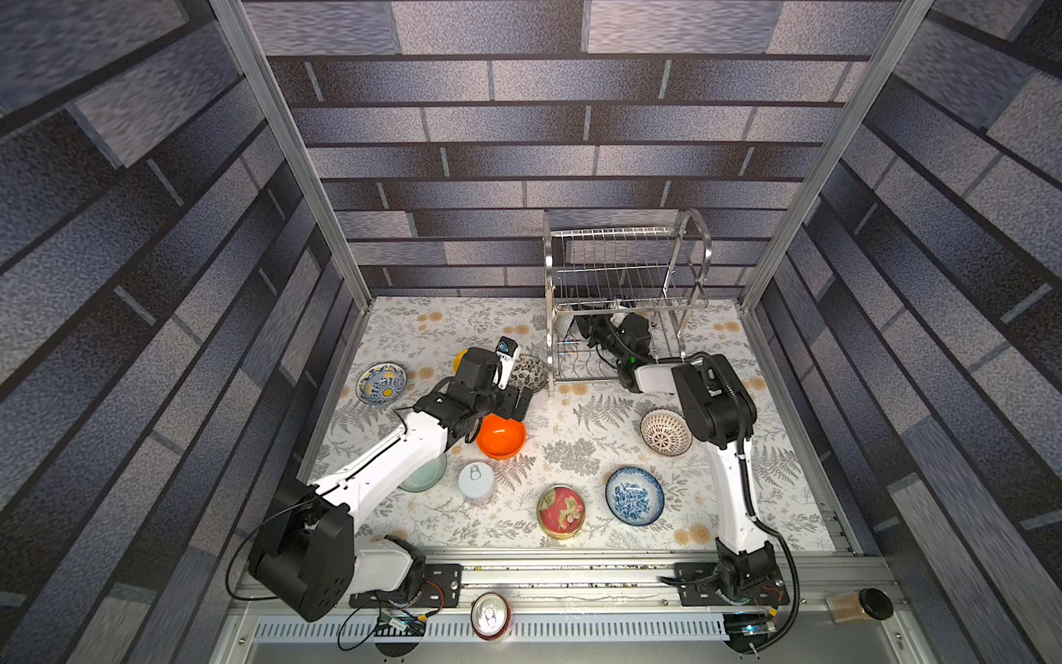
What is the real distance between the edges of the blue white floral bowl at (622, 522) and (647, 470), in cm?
11.6
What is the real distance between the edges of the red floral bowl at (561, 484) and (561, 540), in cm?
10.5
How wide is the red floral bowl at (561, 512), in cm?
10.1
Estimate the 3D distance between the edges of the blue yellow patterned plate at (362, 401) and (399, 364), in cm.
12.4
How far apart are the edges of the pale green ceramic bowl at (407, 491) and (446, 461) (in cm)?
9.5
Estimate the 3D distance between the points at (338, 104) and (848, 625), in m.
1.396
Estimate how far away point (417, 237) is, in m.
1.101
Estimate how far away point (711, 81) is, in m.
0.821
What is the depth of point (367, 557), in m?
0.534
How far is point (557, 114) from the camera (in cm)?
86.8
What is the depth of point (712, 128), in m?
0.891
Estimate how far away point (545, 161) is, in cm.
94.9
